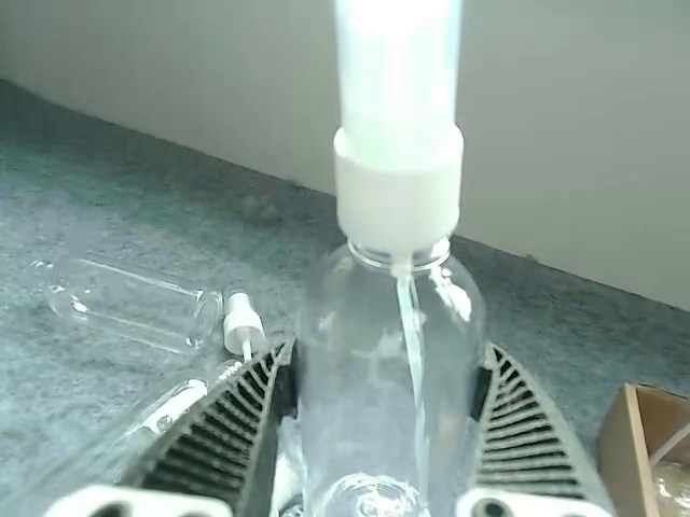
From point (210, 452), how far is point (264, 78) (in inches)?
17.58

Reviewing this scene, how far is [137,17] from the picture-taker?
501 mm

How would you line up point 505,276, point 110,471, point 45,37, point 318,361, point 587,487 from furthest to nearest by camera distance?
point 45,37
point 505,276
point 110,471
point 318,361
point 587,487

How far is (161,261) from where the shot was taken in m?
0.36

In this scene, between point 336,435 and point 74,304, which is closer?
point 336,435

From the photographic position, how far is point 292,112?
1.574 ft

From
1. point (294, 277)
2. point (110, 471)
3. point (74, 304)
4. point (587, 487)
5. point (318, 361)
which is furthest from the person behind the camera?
point (294, 277)

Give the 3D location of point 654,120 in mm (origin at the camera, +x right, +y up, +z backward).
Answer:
(224, 105, -368)

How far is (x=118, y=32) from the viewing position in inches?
20.41

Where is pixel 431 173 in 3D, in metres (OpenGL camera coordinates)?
(0.012, 0.014, -0.077)

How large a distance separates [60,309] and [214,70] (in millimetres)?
298

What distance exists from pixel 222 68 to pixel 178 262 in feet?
0.77

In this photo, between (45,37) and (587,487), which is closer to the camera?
(587,487)

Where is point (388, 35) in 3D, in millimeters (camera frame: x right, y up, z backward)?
(4, 31, -66)

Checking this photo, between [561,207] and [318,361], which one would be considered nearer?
[318,361]

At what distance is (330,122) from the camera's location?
1.539 ft

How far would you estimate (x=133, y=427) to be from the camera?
236mm

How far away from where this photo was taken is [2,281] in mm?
310

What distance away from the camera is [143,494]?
71mm

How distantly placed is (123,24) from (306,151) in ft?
0.78

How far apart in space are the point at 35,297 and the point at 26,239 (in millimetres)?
77

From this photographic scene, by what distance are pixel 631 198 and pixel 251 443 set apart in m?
0.40

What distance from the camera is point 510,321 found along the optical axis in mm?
362
